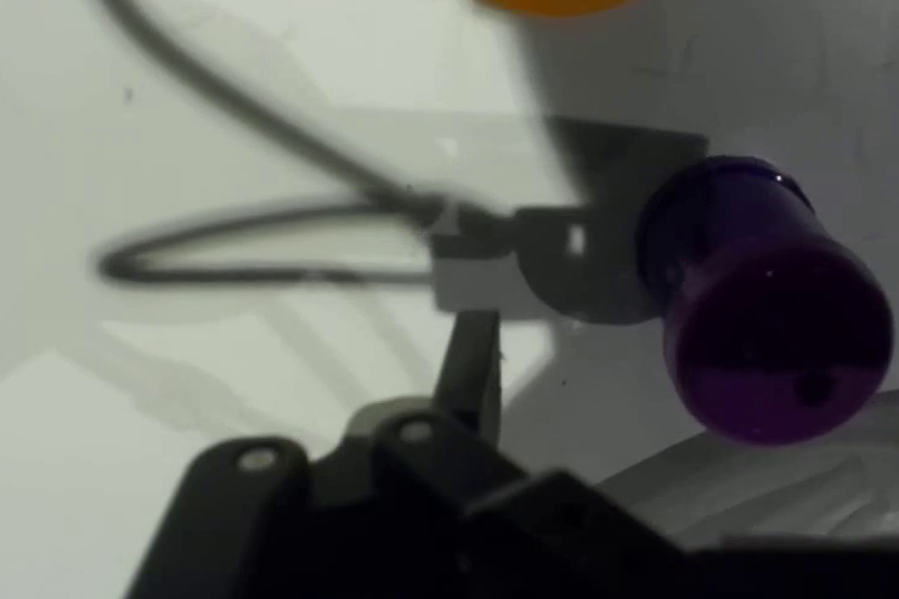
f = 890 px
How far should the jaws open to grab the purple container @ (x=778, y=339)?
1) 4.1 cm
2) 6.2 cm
1
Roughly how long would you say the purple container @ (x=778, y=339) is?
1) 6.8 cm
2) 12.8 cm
1
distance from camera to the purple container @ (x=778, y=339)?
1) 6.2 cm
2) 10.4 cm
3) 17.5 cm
3
